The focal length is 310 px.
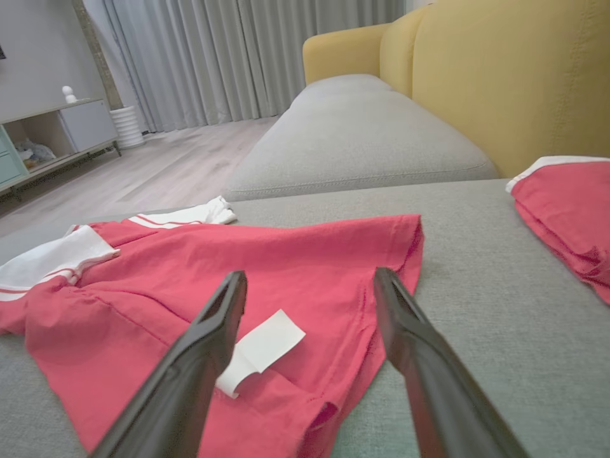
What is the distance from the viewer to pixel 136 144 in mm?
3269

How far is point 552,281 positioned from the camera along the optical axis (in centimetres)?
22.0

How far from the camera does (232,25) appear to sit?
338.6 centimetres

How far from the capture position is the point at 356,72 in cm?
263.1

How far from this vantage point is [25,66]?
8.045 ft

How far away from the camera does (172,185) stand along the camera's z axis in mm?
1936

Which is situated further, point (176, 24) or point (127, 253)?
point (176, 24)

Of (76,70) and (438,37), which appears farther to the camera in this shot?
(76,70)

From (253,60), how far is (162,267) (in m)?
3.751

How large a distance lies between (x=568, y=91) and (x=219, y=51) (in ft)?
12.209

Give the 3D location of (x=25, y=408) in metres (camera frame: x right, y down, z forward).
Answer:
(-0.186, 0.119, 0.192)

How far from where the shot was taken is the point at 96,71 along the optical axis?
3147 millimetres

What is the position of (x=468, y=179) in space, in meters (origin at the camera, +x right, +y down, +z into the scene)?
(0.303, -0.092, 0.586)

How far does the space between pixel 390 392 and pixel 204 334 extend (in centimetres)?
13.1

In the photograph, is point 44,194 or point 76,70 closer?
point 44,194

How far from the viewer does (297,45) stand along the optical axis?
342.0 centimetres

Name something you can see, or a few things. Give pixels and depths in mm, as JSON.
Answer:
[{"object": "garment", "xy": [271, 276], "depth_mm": 260}]

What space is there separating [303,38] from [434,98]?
2.780 meters
